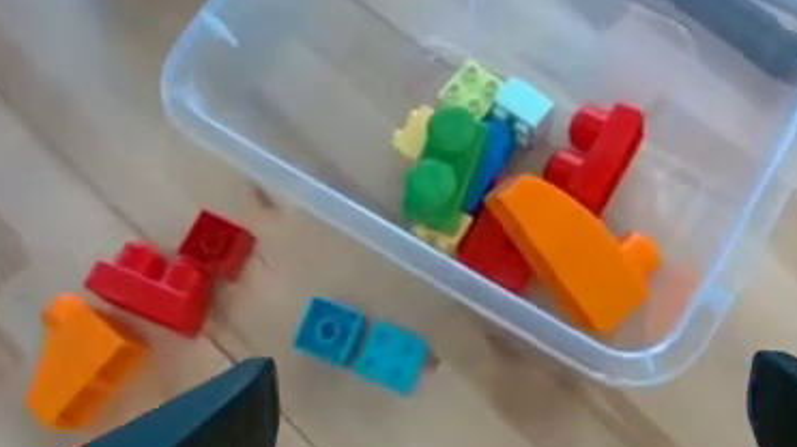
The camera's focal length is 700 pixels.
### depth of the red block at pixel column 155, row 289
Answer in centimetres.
That's 40.2 cm.

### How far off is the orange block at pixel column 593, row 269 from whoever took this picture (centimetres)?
Depth: 36.9 cm.

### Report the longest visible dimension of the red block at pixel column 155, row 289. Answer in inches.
About 2.6 in.

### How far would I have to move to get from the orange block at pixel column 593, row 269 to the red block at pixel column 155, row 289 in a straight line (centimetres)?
The distance is about 24.8 cm.

